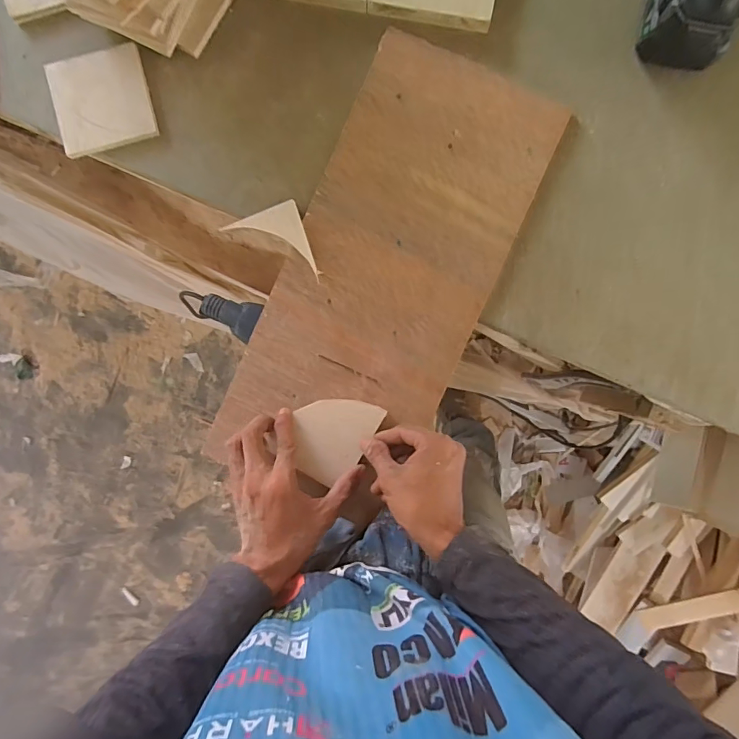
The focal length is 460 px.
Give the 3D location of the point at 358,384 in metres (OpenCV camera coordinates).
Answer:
(-0.012, 0.016, 0.493)

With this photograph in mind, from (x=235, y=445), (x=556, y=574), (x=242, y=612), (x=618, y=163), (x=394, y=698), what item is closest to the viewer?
(x=394, y=698)

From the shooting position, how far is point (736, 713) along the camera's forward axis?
3.384ft

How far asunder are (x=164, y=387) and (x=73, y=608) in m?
0.672

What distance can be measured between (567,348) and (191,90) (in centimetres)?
48.7

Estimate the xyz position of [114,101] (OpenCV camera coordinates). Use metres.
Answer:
(-0.268, -0.281, 0.482)

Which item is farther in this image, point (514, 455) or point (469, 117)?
point (514, 455)

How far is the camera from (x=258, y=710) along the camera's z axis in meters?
0.284

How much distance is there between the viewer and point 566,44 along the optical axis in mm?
482

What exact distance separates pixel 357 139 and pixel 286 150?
0.078m

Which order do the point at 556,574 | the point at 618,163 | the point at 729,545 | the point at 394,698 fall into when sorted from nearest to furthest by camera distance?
the point at 394,698 → the point at 618,163 → the point at 729,545 → the point at 556,574

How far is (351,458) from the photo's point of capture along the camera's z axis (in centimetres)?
48.8

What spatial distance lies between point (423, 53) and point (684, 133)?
28.8 centimetres

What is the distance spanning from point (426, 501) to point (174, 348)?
106.8 centimetres

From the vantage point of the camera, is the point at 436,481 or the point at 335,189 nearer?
the point at 436,481

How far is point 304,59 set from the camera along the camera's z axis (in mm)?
488

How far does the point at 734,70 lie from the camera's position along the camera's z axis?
47.9cm

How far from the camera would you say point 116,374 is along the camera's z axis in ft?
4.161

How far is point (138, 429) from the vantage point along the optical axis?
4.213ft

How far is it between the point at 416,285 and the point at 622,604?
1.001 metres

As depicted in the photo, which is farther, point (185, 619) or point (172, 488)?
point (172, 488)

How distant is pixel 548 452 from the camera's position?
4.022ft

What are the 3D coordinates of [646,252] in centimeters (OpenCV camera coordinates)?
(29.6, -12.5, 49.1)
